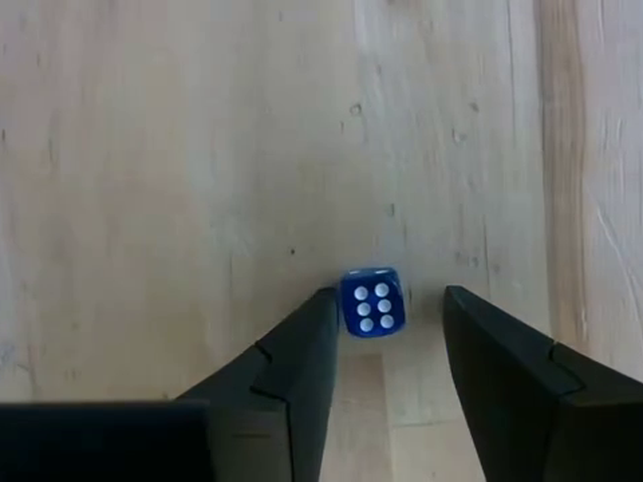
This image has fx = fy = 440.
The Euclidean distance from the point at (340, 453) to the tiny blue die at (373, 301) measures 3.5 centimetres.
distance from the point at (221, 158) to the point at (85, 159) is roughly 2.6 centimetres
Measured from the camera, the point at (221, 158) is 8.7 centimetres away.
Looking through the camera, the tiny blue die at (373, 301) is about 8.8 centimetres away.
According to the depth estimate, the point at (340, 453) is 9.5 centimetres from the camera.
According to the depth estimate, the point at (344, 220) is 8.8 centimetres from the camera.
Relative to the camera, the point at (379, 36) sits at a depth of 8.4 centimetres.
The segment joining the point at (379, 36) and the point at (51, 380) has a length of 9.7 centimetres.
